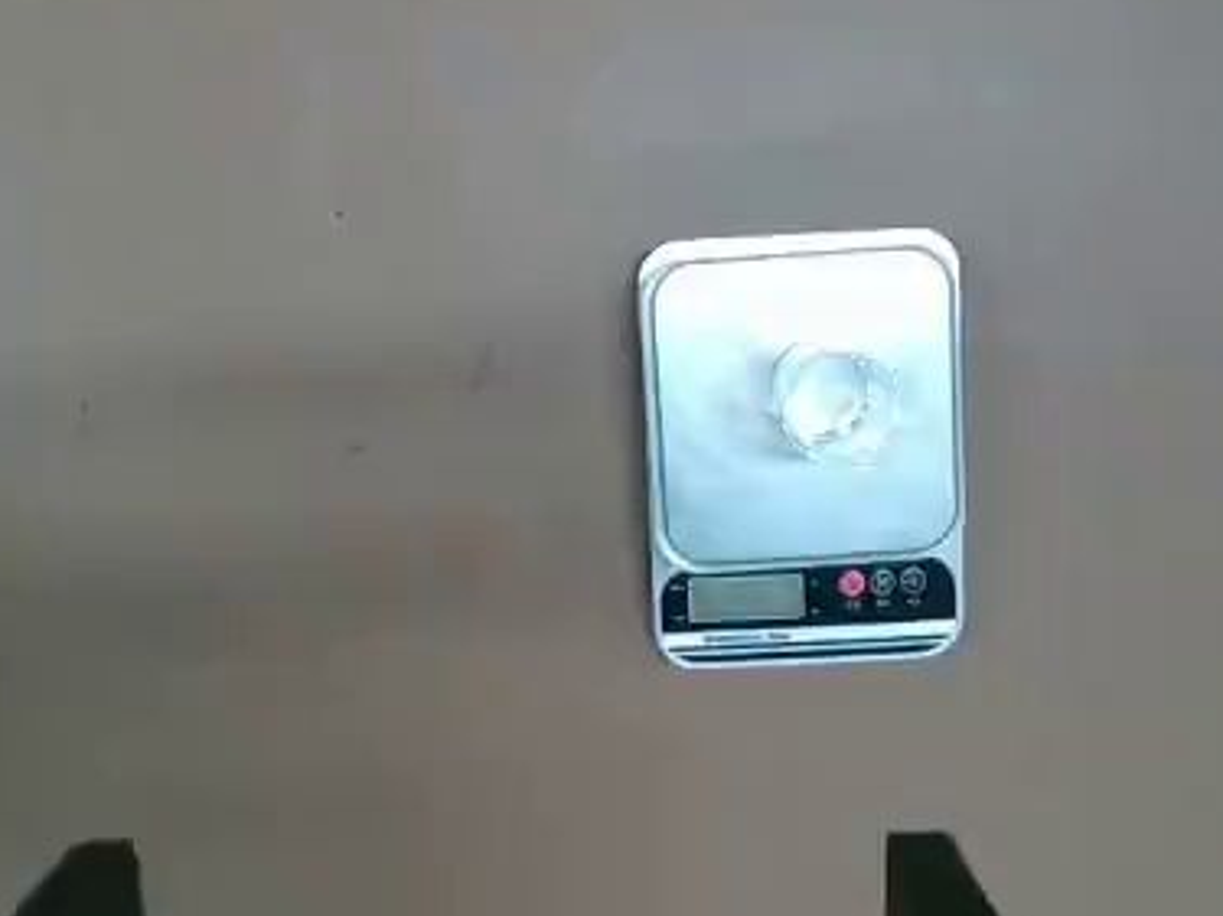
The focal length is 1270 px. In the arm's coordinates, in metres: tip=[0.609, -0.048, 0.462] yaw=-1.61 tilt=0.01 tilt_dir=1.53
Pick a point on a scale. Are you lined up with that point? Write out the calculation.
Scale: pixel (797, 353)
Spot straight below the gripper: (587, 405)
Offset right in the image ≈ 0.094 m
Offset up in the image ≈ 0.027 m
Image right, in the arm's axes = (cos(yaw), sin(yaw)) = (cos(-1.61), sin(-1.61)) = (-0.039, -0.999)
Image up, in the arm's axes = (-sin(yaw), cos(yaw)) = (0.999, -0.039)
Move = offset right * image right + offset up * image up = 0.094 * (-0.039, -0.999) + 0.027 * (0.999, -0.039) = (0.023, -0.095) m
New position = tip + move = (0.609, -0.048) + (0.023, -0.095) = (0.632, -0.143) m
Length of the move = sqrt(0.023^2 + (-0.095)^2) = 0.098 m
Lined up (within 0.02 m)? 0.098 >= 0.02, so no
